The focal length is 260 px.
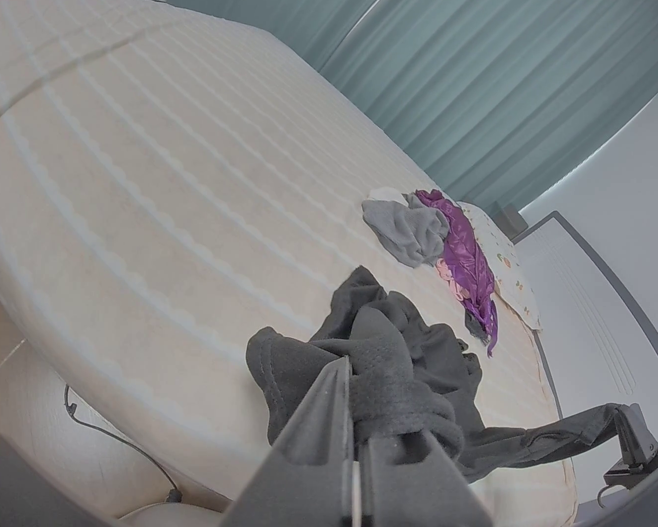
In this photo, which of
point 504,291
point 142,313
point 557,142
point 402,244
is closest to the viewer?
point 142,313

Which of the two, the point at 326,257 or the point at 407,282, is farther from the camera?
the point at 407,282

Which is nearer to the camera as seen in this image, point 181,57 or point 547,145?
point 181,57

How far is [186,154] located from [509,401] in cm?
84.0

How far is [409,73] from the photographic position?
1258 millimetres

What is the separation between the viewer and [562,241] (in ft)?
3.323

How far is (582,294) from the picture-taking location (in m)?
0.785

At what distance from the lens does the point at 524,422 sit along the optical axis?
49.5 centimetres

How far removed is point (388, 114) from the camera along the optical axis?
1449 mm

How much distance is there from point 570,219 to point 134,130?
1.816m

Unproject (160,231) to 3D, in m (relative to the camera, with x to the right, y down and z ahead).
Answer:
(-0.187, -0.031, 0.257)

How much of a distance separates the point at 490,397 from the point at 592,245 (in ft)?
3.482

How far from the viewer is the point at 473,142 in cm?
137.6

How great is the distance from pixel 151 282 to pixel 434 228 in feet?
1.719

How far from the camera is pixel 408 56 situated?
1.195m

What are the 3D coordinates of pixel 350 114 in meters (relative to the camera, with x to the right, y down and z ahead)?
(0.088, -0.670, 1.032)

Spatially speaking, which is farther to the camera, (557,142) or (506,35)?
(557,142)

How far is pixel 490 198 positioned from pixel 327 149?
1489 millimetres

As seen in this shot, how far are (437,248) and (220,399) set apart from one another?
20.29 inches

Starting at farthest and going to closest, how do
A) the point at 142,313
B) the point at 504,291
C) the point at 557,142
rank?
the point at 557,142 > the point at 504,291 > the point at 142,313

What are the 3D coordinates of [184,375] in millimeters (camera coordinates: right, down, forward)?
(-129, 100, 206)

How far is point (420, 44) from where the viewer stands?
113.1 centimetres

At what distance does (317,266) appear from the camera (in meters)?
0.382
